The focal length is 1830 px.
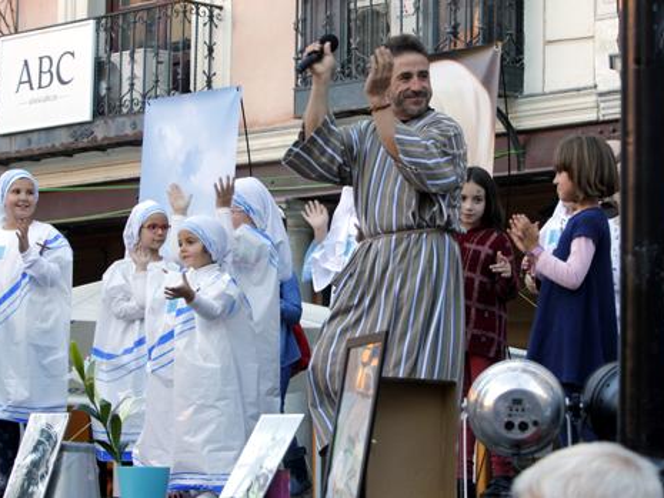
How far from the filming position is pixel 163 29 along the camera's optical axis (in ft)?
56.9

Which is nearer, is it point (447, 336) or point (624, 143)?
point (624, 143)

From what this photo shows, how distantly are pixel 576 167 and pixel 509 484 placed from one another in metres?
1.91

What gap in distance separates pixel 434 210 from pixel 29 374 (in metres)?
3.63

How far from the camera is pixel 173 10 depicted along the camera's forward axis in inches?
674

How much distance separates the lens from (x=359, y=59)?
50.7 ft

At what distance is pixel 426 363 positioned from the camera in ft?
20.7

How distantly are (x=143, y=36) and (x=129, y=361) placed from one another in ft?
26.6

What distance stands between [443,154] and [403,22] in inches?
360

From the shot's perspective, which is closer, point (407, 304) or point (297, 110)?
point (407, 304)

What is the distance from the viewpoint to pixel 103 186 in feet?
58.2

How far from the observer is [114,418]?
8.33m

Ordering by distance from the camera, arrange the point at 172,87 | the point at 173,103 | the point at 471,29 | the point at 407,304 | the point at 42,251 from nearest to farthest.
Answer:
the point at 407,304, the point at 42,251, the point at 173,103, the point at 471,29, the point at 172,87

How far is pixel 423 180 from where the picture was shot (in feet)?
20.4

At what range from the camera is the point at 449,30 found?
1447cm

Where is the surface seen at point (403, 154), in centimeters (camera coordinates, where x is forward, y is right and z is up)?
(613, 24, 32)

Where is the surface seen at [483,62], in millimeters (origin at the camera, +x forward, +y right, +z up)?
(11866, 984, 1216)

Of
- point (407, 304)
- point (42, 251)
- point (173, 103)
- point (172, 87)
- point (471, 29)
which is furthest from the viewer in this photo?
point (172, 87)

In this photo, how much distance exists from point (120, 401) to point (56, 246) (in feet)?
3.69

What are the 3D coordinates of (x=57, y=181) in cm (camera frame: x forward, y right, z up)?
(1826, -273, 67)

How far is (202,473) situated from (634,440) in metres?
3.92

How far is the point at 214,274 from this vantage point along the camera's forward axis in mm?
8238

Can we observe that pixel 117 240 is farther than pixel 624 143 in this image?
Yes
